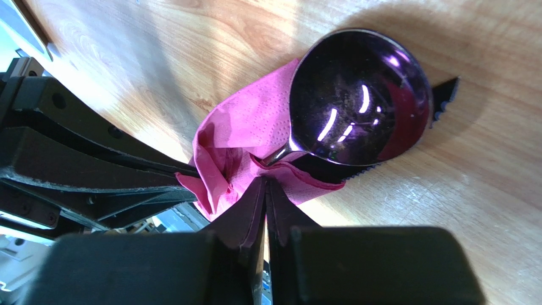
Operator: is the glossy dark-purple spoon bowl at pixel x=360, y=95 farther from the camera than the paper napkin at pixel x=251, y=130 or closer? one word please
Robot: closer
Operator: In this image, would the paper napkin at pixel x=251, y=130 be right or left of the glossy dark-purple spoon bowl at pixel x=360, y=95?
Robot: left
